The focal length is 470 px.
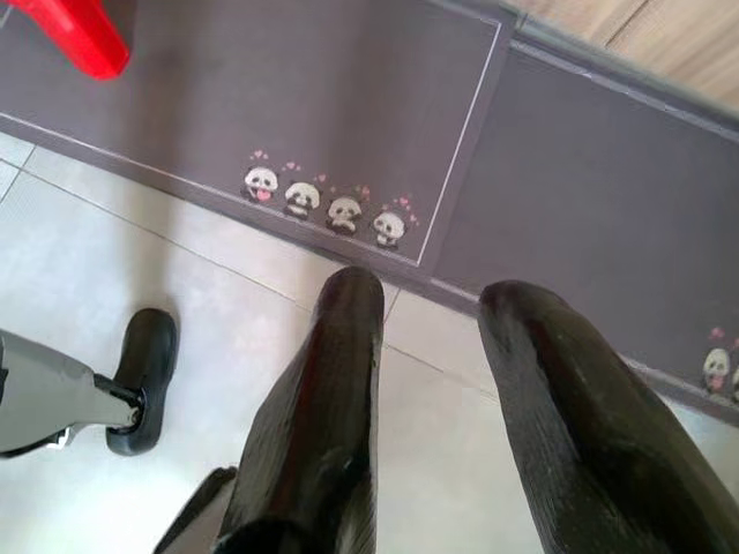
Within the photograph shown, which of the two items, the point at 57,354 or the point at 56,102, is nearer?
the point at 57,354

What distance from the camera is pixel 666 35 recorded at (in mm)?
641

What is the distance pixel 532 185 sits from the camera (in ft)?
2.288

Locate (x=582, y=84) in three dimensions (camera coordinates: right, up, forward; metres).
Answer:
(0.330, 0.290, 0.723)

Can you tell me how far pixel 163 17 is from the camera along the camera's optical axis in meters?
0.684

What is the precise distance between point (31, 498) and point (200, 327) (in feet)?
0.983

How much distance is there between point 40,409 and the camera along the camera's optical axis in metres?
0.385

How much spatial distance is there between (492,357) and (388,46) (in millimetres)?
703

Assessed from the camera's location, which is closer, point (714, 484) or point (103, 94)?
point (714, 484)

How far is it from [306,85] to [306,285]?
0.294 m

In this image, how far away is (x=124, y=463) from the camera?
2.027 feet

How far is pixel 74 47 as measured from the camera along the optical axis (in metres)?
0.608

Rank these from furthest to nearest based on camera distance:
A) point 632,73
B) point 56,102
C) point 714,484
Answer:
point 632,73, point 56,102, point 714,484

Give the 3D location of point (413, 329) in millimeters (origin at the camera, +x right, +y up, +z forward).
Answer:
(63, -82, 667)

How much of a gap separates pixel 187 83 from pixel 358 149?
26.5cm

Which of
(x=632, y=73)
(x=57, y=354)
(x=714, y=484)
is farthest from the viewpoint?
(x=632, y=73)

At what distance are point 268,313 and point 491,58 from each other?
1.669ft

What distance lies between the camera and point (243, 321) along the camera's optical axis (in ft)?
2.125

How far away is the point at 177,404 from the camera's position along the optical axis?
632 mm

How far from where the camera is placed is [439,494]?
651 mm

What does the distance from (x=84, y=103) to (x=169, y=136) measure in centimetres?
12.8

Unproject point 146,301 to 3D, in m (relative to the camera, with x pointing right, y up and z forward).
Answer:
(-0.308, -0.041, 0.642)
